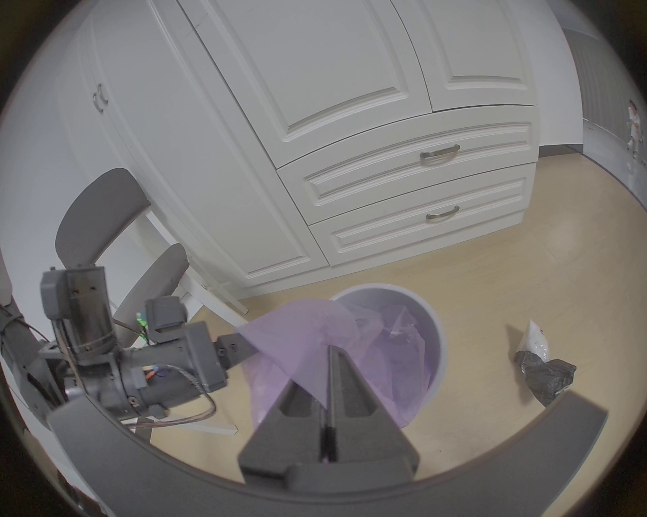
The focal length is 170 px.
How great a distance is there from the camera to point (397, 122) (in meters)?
0.309

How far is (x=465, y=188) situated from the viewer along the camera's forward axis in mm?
394

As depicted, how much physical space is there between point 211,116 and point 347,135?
0.329 m

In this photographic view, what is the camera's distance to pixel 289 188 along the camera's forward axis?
431 millimetres

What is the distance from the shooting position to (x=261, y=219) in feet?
1.647

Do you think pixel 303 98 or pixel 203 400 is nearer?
pixel 303 98

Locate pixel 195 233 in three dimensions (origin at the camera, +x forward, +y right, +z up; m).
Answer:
(0.537, -0.457, 0.092)

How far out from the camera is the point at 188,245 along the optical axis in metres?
0.578

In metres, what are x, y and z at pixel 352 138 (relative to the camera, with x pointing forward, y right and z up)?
(0.343, 0.066, 0.270)

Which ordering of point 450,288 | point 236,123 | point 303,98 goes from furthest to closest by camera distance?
1. point 450,288
2. point 236,123
3. point 303,98

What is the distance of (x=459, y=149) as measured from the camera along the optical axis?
0.322 metres

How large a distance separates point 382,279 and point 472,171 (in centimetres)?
44.0

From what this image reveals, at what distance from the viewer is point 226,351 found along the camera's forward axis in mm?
107

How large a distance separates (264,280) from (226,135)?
1.756 feet

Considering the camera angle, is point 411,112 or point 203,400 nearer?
point 411,112

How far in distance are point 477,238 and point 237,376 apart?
1.024 meters

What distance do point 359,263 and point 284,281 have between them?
31.0 cm

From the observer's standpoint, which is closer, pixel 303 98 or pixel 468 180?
pixel 303 98

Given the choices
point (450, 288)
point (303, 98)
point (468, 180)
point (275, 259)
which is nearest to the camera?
point (303, 98)

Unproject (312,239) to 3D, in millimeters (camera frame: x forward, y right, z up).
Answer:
(548, -33, 63)

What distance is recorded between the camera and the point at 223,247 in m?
0.582

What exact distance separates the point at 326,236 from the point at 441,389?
0.518m

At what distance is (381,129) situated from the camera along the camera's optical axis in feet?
1.063
